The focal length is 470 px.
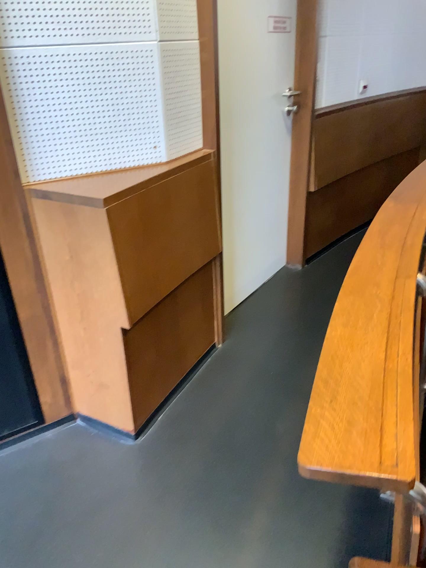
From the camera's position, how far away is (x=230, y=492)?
1462mm

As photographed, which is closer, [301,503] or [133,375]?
[301,503]

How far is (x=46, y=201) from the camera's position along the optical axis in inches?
54.9

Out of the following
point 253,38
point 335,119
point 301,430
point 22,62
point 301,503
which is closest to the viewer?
point 301,430

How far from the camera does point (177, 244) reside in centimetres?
166

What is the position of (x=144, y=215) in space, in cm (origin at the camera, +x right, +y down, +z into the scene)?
(-21, -19, 145)

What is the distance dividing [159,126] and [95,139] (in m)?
0.23

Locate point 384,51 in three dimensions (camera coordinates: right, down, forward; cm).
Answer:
(112, -148, 308)

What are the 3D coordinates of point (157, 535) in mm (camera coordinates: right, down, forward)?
(-154, 728, 1338)

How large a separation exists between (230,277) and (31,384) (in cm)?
101

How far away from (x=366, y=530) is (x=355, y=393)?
86 centimetres

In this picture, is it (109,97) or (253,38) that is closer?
(109,97)

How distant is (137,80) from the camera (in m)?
1.47

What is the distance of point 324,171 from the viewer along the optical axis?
2764 millimetres

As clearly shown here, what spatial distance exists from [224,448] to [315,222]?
1.68 m

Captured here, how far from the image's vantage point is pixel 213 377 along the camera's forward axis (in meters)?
1.97

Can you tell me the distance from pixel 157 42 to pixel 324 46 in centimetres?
141

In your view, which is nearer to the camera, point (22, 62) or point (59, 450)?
point (22, 62)

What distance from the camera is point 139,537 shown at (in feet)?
4.37

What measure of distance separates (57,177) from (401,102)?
2719 mm

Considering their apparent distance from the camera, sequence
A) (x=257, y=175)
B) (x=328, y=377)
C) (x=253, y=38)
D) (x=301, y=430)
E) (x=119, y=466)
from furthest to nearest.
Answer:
1. (x=257, y=175)
2. (x=253, y=38)
3. (x=119, y=466)
4. (x=328, y=377)
5. (x=301, y=430)

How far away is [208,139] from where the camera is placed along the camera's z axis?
176 centimetres

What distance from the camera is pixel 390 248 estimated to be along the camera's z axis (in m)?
1.18
